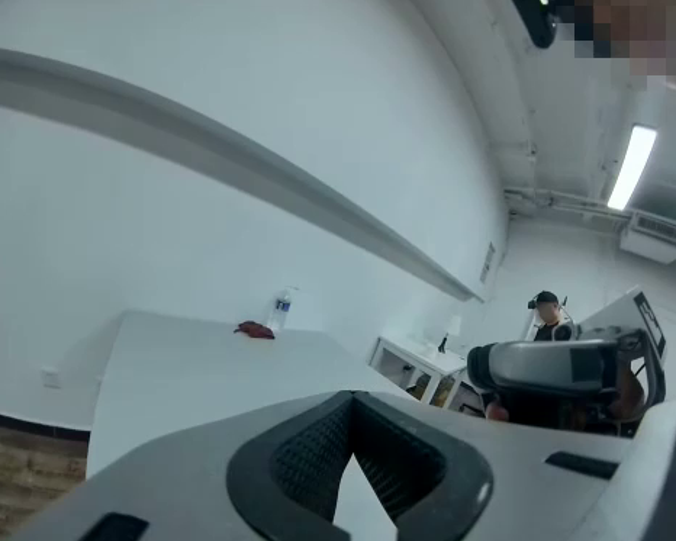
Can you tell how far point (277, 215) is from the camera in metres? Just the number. 0.83
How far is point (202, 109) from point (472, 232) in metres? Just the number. 2.15
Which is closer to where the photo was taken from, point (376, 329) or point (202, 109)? point (202, 109)
